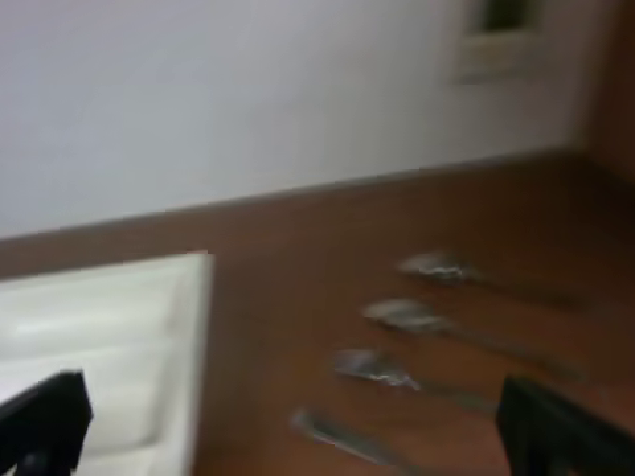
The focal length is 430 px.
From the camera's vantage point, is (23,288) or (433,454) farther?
(23,288)

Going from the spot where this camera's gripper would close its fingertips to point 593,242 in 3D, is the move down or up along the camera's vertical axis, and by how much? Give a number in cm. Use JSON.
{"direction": "up", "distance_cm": 2.9}

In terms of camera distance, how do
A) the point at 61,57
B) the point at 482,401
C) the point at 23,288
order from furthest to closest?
the point at 61,57 > the point at 23,288 > the point at 482,401

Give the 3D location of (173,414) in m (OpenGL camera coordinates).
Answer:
(-0.102, -0.126, -0.298)

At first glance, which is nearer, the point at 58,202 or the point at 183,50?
the point at 183,50

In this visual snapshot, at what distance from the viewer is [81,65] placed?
1.713 ft

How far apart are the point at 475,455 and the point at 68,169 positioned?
59.5cm

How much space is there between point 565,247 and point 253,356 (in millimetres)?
374

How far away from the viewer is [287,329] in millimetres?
423

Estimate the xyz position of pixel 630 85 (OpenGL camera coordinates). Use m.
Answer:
(0.432, 0.212, -0.620)

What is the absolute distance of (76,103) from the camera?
544 mm

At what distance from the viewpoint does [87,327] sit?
43.6cm

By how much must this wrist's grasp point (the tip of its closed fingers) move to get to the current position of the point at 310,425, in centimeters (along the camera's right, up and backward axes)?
(0.1, -11.1, -23.9)

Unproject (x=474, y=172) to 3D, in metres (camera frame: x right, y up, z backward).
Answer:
(0.245, 0.103, -0.691)

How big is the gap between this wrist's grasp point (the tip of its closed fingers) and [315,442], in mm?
256

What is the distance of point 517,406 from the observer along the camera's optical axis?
90 mm

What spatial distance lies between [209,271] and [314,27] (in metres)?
0.336

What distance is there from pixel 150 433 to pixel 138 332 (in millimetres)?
121

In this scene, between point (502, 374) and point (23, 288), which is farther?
point (23, 288)

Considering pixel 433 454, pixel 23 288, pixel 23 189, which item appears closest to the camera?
pixel 433 454

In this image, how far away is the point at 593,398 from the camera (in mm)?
342

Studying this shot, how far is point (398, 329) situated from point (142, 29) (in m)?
0.465

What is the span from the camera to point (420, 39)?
1.876 ft

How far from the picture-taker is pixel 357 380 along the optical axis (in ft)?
1.208

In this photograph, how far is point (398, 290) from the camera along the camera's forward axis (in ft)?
1.518

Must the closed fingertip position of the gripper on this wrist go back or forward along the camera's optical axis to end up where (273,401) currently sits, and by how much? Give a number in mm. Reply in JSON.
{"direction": "forward", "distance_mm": 259}

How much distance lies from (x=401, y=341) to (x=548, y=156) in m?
0.477
